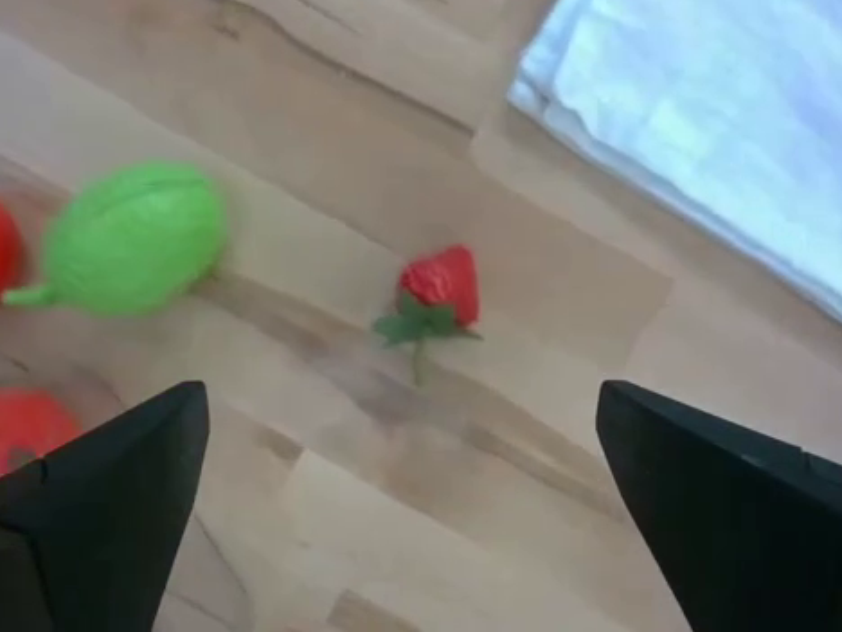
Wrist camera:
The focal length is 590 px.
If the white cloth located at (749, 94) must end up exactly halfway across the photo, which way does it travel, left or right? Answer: left
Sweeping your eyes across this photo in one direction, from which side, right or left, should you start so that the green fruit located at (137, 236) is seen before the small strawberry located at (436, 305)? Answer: left
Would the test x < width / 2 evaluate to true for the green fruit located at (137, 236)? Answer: yes
